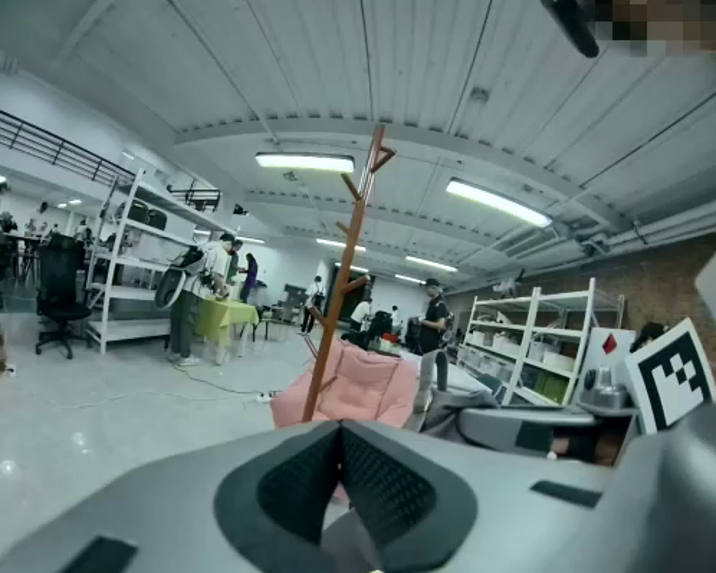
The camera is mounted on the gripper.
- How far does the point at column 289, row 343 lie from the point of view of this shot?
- ~386.4 centimetres
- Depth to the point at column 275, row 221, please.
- ~432.3 centimetres
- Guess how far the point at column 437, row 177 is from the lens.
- ~246.0 centimetres
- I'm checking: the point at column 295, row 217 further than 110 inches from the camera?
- yes
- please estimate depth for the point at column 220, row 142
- ~226.5 centimetres
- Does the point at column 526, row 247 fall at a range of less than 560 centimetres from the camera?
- yes
